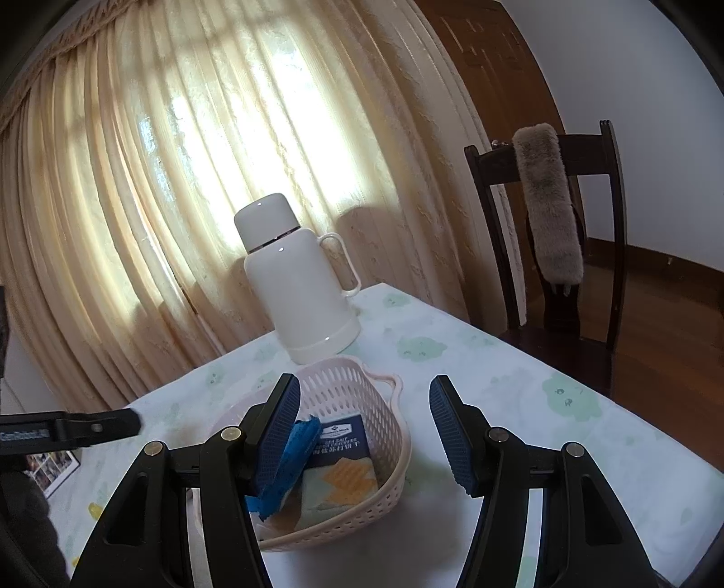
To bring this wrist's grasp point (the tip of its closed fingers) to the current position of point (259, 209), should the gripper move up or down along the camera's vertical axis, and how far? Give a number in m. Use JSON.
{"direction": "up", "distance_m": 0.166}

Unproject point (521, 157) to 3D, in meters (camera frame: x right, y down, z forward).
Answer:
(0.348, -0.326, 0.475)

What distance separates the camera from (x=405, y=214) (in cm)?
97.0

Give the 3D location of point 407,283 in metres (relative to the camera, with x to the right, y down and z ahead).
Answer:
(0.174, -0.088, 1.085)

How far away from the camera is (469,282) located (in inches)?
46.15

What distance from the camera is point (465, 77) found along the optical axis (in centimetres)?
97.4

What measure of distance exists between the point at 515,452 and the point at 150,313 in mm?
1042

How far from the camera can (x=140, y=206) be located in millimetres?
668

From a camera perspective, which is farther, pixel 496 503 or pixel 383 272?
pixel 383 272

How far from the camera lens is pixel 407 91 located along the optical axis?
0.852m

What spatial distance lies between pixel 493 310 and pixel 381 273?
1.725 feet

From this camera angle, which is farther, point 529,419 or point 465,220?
point 465,220

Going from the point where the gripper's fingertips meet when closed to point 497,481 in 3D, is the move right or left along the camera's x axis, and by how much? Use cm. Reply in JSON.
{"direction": "right", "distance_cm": 3.3}

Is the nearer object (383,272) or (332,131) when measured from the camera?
(332,131)

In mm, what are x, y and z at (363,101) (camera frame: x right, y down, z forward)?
(0, -737, 805)

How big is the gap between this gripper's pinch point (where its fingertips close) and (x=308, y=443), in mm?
104

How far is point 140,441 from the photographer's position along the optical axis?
13.69 inches

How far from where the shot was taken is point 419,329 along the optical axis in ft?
1.227

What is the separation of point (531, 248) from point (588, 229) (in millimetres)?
1617

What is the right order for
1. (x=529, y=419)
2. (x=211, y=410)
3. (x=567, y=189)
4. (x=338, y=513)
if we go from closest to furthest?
(x=338, y=513) < (x=529, y=419) < (x=211, y=410) < (x=567, y=189)

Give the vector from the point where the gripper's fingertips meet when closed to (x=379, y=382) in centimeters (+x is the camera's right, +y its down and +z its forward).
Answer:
(1.1, 1.9, 6.7)

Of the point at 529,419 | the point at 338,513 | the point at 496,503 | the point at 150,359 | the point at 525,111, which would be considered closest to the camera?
the point at 496,503

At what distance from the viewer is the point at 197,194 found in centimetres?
76.1

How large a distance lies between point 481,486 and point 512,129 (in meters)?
1.682

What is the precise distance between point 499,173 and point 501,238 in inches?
7.09

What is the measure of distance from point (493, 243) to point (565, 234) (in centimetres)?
23.5

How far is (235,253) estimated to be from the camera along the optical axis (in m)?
0.883
